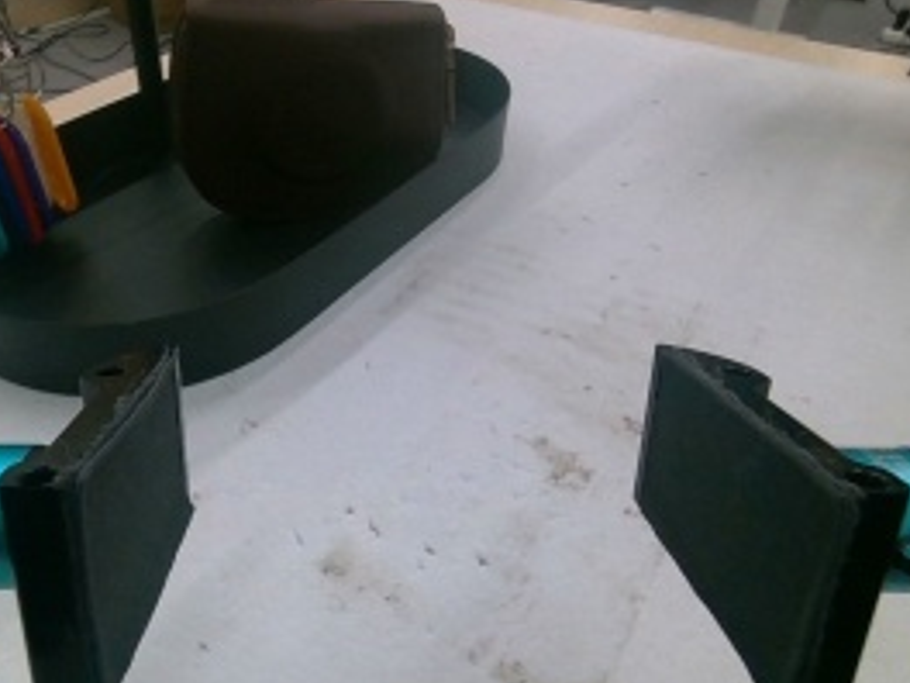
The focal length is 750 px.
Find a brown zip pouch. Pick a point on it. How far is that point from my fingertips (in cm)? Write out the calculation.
Where the fingertips would meet: pixel (412, 439), depth ≈ 11.4 cm
Brown zip pouch: pixel (308, 77), depth ≈ 28.9 cm
Forward = object depth - fingertip depth = 28.9 - 11.4 = 17.5 cm
Right of the fingertips ≈ -2.5 cm
Down from the fingertips ≈ -12.8 cm
Distance = sqrt(forward^2 + right^2 + down^2) = sqrt(17.5^2 + (-2.5)^2 + (-12.8)^2) = 21.8 cm
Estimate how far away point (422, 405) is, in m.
0.245
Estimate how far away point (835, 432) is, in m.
0.234
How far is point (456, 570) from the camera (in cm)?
19.8
